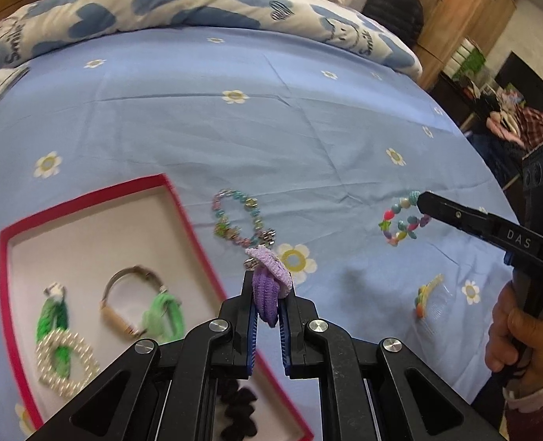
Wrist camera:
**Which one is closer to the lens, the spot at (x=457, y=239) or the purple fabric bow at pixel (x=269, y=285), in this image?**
the purple fabric bow at pixel (x=269, y=285)

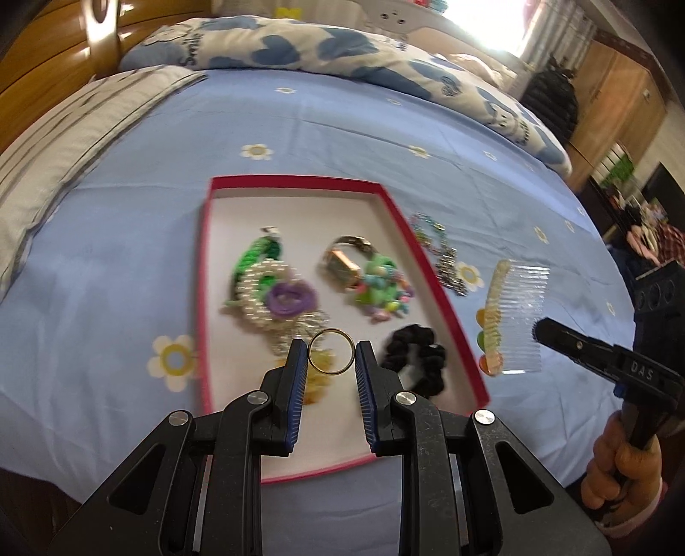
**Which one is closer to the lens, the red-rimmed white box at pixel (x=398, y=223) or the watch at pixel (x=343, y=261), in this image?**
the watch

